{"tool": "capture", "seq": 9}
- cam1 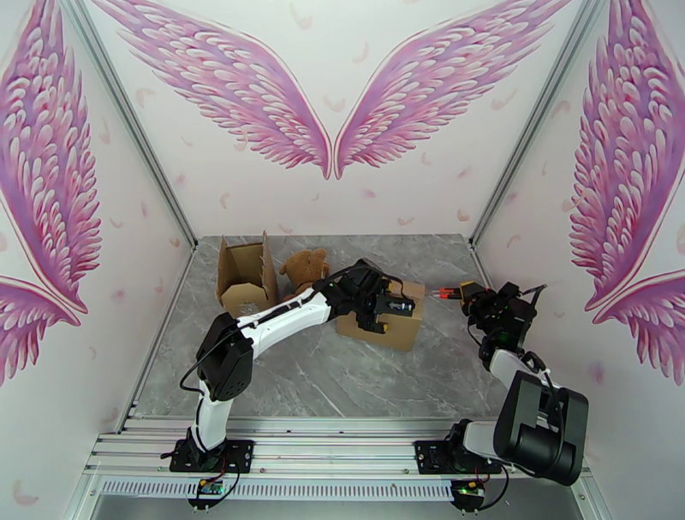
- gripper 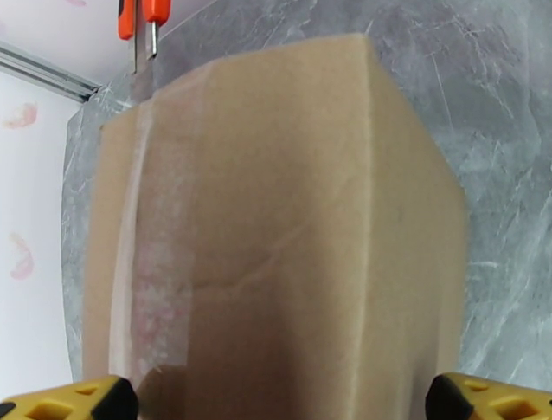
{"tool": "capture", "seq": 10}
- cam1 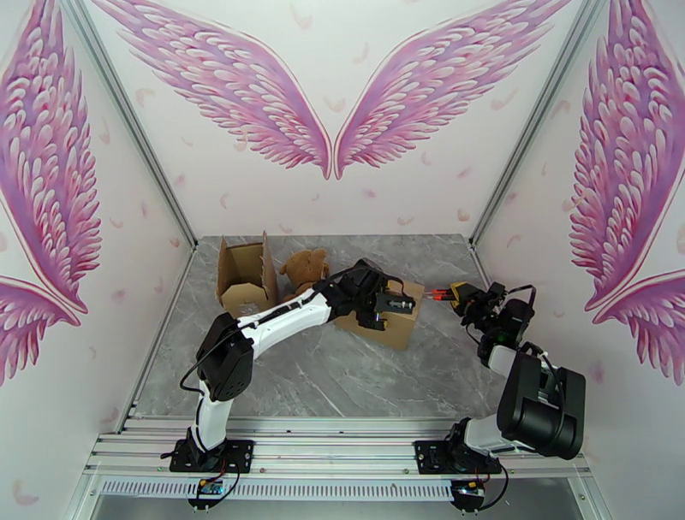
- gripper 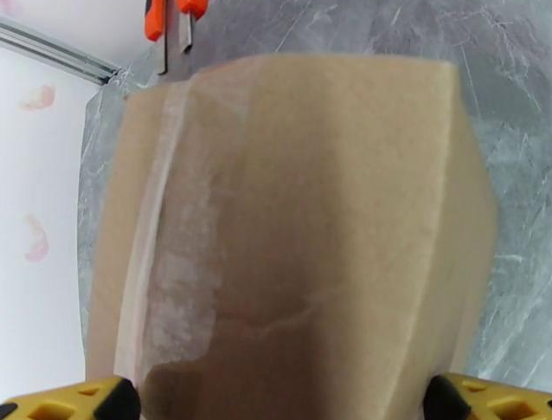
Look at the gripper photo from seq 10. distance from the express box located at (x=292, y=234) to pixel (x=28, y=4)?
Close to 23.0 inches.
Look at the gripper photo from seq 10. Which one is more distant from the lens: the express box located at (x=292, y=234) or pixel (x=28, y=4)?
My answer is pixel (x=28, y=4).
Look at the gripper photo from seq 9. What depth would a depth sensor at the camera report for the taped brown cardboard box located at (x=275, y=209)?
Its depth is about 3.4 inches.
